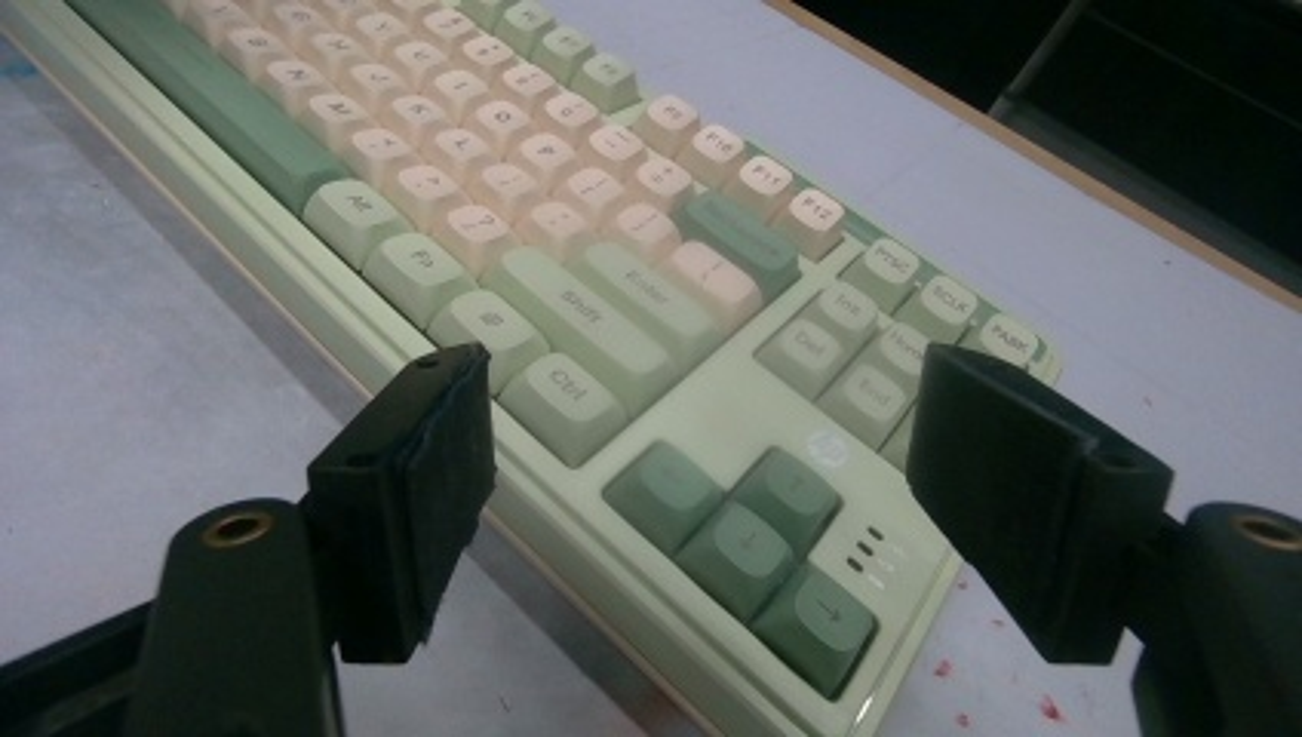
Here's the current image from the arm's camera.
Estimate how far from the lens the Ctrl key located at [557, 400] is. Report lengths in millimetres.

137mm

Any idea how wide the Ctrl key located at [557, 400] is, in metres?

0.022m

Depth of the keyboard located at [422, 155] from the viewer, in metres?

0.182m

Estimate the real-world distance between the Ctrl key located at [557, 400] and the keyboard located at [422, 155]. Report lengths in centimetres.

9.0cm

